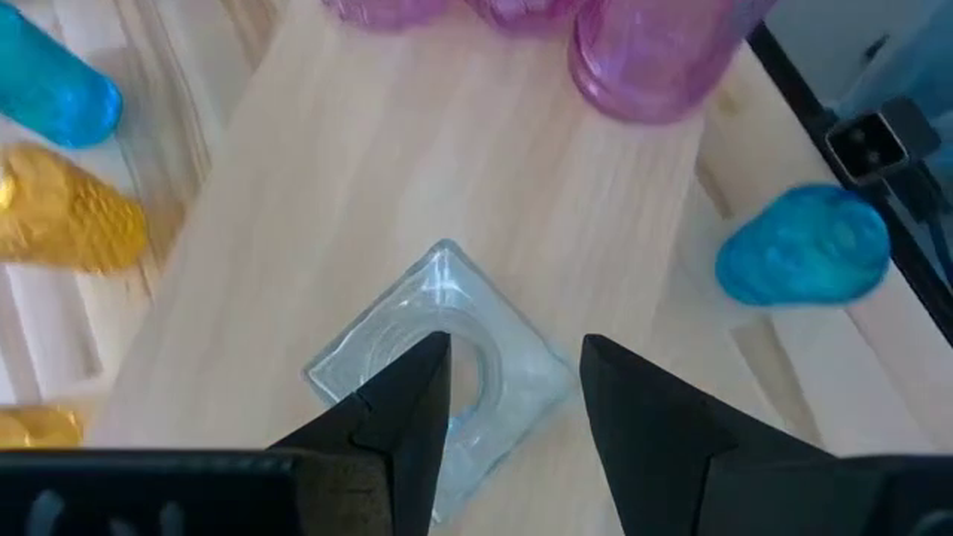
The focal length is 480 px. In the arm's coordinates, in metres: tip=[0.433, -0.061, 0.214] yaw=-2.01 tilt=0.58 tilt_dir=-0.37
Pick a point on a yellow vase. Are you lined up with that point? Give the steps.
Yellow vase: at (70, 222)
Spot straight below the gripper: (515, 367)
Error right in the picture ≈ -0.263 m
Error up in the picture ≈ 0.086 m
Picture right, in the arm's axes = (cos(yaw), sin(yaw)) = (cos(-2.01), sin(-2.01)) = (-0.425, -0.905)
Picture up, in the arm's axes = (-sin(yaw), cos(yaw)) = (0.905, -0.425)
Move = error right × picture right + error up × picture up = -0.263 × (-0.425, -0.905) + 0.086 × (0.905, -0.425) = (0.190, 0.201) m
Goal = tip + move = (0.433, -0.061) + (0.190, 0.201) = (0.623, 0.140) m
Length of the move = √(0.190² + 0.201²) = 0.277 m
Lined up (within 0.02 m)? 0.277 ≥ 0.02, so no
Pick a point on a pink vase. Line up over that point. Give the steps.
Pink vase: at (652, 46)
Spot straight below the gripper: (515, 367)
Error right in the picture ≈ 0.049 m
Error up in the picture ≈ 0.109 m
Picture right, in the arm's axes = (cos(yaw), sin(yaw)) = (cos(-2.01), sin(-2.01)) = (-0.425, -0.905)
Picture up, in the arm's axes = (-sin(yaw), cos(yaw)) = (0.905, -0.425)
Move = error right × picture right + error up × picture up = 0.049 × (-0.425, -0.905) + 0.109 × (0.905, -0.425) = (0.078, -0.091) m
Goal = tip + move = (0.433, -0.061) + (0.078, -0.091) = (0.511, -0.152) m
Length of the move = √(0.078² + (-0.091)²) = 0.120 m
Already lined up (within 0.02 m)? 0.120 ≥ 0.02, so no
